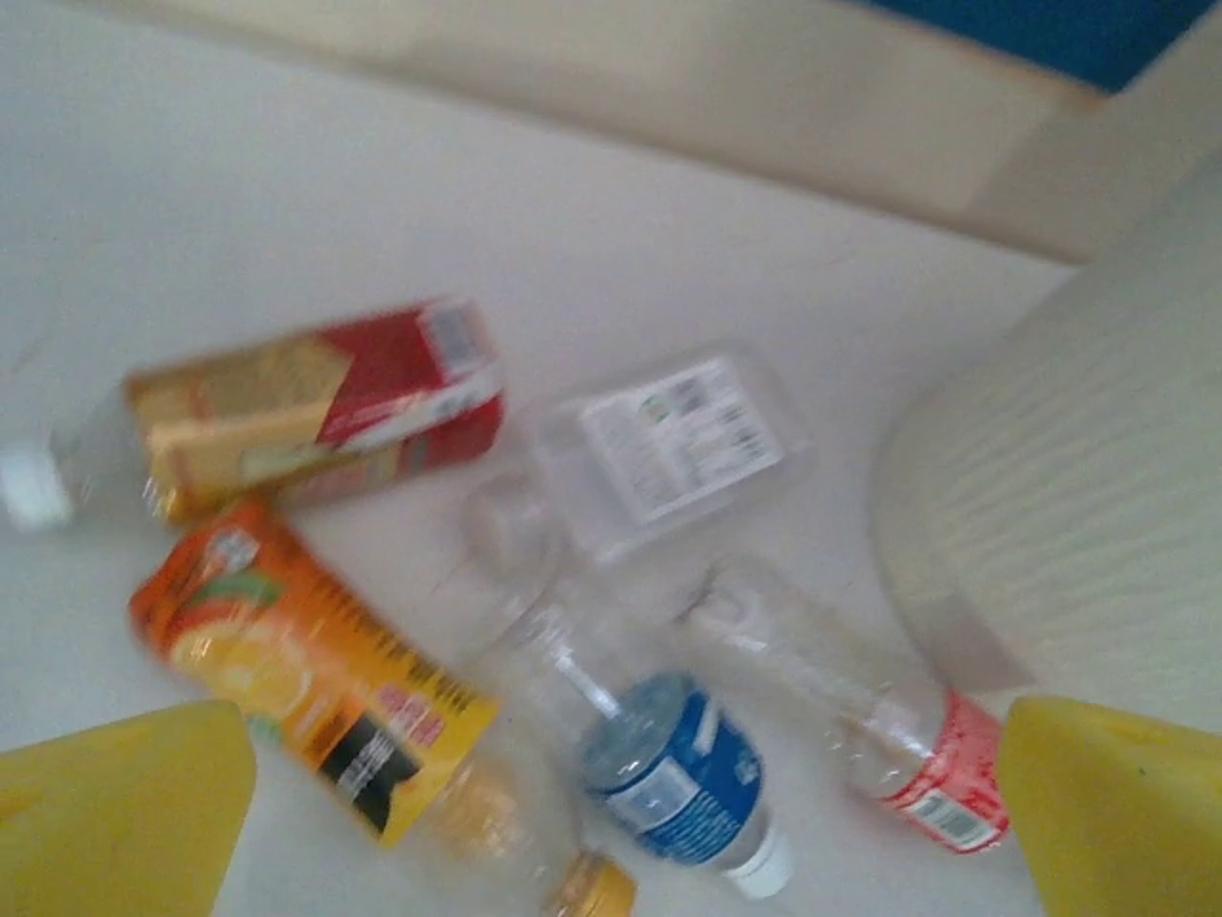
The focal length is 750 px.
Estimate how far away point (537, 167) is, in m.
0.46
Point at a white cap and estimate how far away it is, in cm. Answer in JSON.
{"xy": [35, 497], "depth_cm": 26.3}
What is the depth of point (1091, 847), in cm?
7.8
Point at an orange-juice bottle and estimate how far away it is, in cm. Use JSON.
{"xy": [243, 612], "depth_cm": 25.0}
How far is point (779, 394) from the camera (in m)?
0.38
